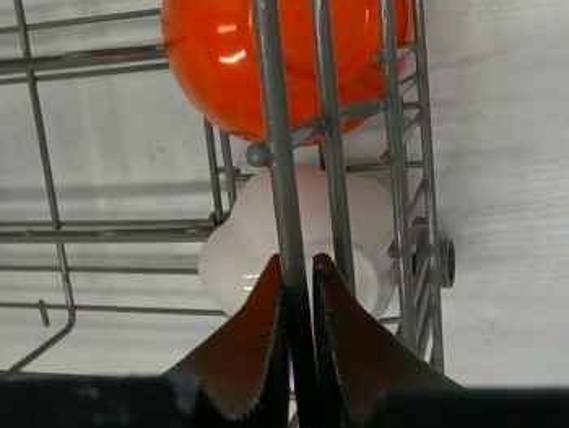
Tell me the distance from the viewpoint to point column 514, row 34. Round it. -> 31 centimetres
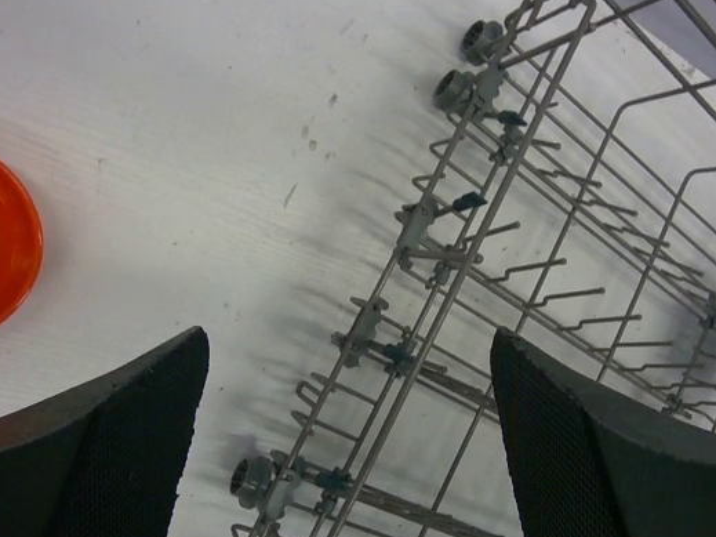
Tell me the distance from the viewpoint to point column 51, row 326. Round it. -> 34 centimetres
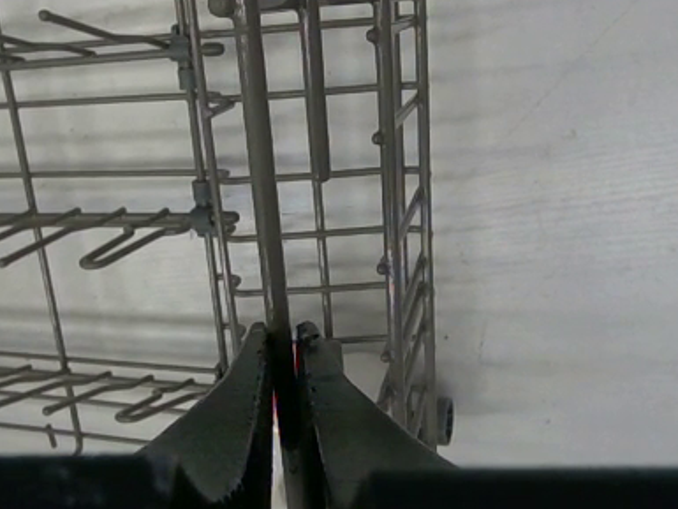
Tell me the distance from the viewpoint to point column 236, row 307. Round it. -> 41 centimetres
